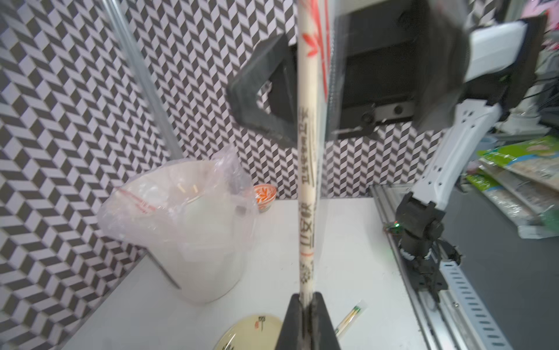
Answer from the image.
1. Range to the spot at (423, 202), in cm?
~40.5 cm.
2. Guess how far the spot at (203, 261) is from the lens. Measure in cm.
~36.6 cm.
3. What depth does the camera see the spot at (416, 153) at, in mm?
~658 mm.
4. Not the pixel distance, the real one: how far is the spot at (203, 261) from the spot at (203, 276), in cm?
~4.6 cm.
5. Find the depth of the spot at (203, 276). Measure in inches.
~15.4 in.
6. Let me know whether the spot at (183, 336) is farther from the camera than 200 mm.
Yes.
